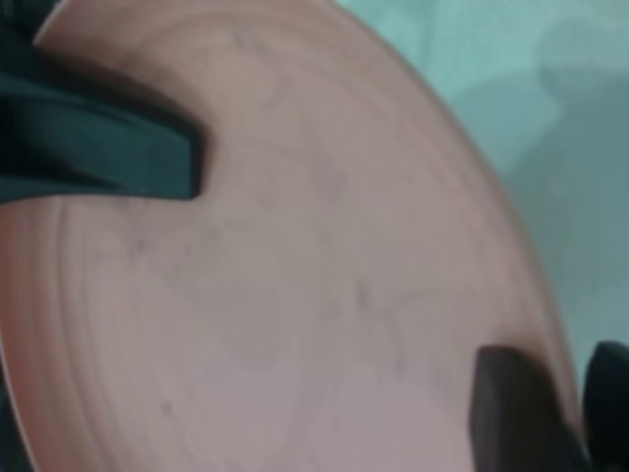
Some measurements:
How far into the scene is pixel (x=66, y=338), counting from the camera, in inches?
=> 8.1 inches
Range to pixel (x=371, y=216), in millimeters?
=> 137 millimeters
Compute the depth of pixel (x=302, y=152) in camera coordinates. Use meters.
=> 0.146 meters
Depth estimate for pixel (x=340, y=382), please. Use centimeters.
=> 14.9 centimeters
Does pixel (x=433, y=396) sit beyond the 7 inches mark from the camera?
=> no
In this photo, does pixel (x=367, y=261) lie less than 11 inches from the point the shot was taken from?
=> yes
